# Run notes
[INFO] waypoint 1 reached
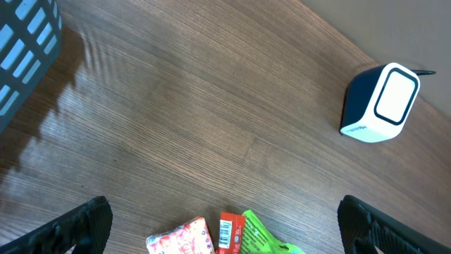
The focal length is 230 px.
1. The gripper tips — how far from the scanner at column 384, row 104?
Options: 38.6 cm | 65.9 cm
38.6 cm
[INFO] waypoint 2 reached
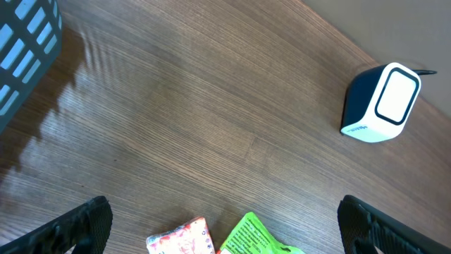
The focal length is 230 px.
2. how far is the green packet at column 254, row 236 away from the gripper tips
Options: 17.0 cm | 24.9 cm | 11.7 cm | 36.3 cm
24.9 cm
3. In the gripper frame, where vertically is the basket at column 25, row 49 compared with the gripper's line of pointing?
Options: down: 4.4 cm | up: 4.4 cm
up: 4.4 cm
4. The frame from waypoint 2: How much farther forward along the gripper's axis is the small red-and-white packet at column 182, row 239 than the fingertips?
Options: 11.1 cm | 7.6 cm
11.1 cm
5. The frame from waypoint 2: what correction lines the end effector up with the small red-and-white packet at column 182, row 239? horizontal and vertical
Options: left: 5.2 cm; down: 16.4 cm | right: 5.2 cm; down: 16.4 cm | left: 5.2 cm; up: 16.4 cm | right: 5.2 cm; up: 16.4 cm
left: 5.2 cm; down: 16.4 cm
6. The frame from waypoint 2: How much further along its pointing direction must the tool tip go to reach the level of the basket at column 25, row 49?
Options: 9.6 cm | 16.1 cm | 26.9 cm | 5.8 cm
16.1 cm
